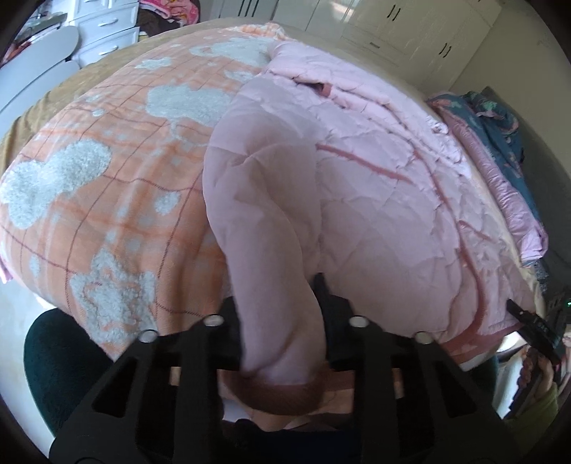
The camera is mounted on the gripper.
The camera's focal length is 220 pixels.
Question: Which object lies further away from the lens, pixel (386, 173) or pixel (161, 147)?
Answer: Pixel (386, 173), I'd say.

Question: Which is the closer of the two, pixel (327, 47) or pixel (422, 152)?
Answer: Pixel (422, 152), I think.

Question: Which is nearer in depth, pixel (332, 314) or pixel (317, 61)?
Answer: The closer one is pixel (332, 314).

Question: Estimate how far from the lens pixel (314, 147) is. Answer in millimetres.
Answer: Somewhere near 185 millimeters.

